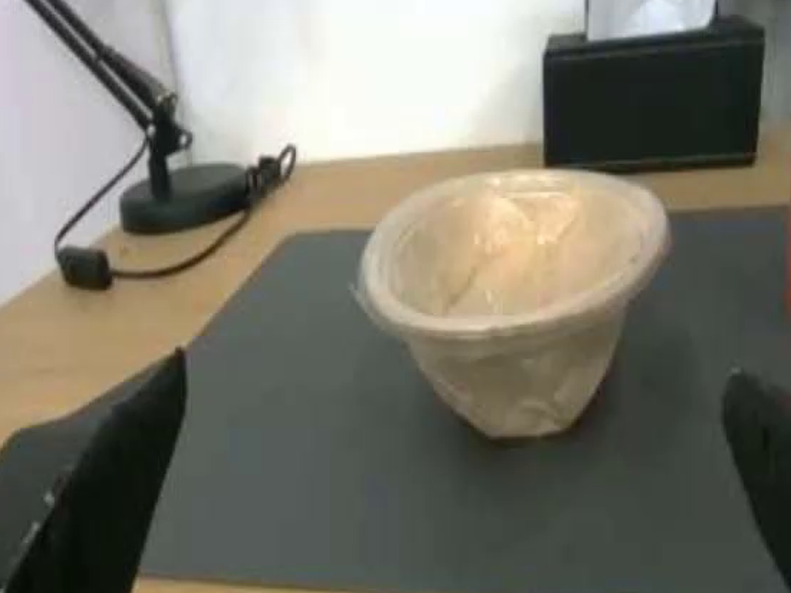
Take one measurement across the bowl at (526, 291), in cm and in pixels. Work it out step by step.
Real size ≈ 13.8 cm
Edges: (380, 221), (619, 337)
Size in the image = sqrt((619 - 380)^2 + (337 - 221)^2) = 266 px
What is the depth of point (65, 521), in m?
0.087
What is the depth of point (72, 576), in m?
0.088
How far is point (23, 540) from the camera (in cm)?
8.0
